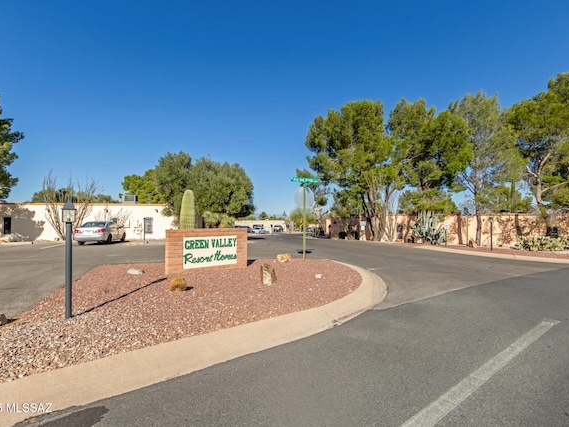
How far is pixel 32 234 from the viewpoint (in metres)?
24.2

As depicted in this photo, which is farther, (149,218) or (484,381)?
(149,218)

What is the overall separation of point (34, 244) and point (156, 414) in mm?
23453

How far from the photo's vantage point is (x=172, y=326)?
170 inches

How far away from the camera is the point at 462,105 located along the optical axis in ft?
78.2

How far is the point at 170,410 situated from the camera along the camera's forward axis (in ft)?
8.53

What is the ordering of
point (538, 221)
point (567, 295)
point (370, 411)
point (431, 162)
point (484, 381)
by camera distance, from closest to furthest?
point (370, 411) < point (484, 381) < point (567, 295) < point (538, 221) < point (431, 162)

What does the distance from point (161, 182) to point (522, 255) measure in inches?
1013

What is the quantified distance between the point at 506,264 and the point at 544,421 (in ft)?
40.0

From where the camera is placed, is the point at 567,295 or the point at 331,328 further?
the point at 567,295

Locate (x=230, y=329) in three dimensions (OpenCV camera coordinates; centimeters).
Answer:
(-79, 171, 436)

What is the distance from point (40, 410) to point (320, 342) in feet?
9.90

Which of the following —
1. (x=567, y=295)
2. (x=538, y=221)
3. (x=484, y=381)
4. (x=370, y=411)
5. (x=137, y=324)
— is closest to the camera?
(x=370, y=411)

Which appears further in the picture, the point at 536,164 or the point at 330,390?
the point at 536,164

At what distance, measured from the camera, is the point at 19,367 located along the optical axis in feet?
10.1

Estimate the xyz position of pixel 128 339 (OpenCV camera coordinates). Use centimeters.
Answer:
(-202, 163, 385)

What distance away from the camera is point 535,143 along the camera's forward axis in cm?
1979

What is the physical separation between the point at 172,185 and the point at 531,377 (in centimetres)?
2561

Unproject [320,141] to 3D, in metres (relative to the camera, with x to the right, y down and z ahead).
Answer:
(3.39, -6.78, 27.89)

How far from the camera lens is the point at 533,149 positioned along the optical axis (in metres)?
20.1

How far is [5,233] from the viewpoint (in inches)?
935

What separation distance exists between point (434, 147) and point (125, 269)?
23336 millimetres

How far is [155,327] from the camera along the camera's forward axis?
13.9ft
